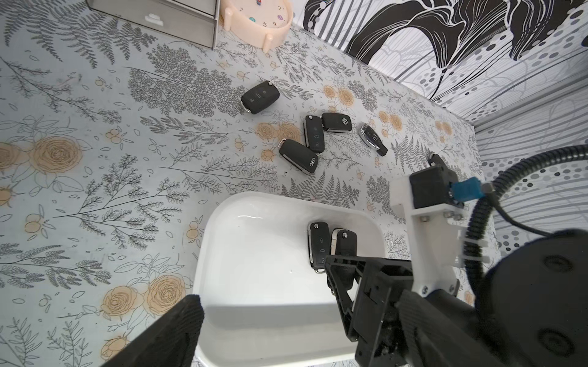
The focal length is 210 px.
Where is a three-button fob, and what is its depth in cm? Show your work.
Pixel: (314, 133)
Edge pixels: (312, 115), (316, 153)
Apparent size = sqrt((316 - 312)^2 + (153 - 115)^2) = 38 px
Physical size: about 6.5 cm
Distance = focal length * physical size / apparent size = 210 * 6.5 / 38 = 35.9 cm
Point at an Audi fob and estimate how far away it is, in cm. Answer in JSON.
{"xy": [299, 155], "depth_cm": 33.2}
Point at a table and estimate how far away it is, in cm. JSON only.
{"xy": [95, 191], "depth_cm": 22.8}
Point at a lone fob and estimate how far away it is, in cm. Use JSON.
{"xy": [260, 96], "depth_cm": 32.9}
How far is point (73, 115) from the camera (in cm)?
23.6
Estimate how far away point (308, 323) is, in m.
0.29
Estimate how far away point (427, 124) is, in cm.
55.4
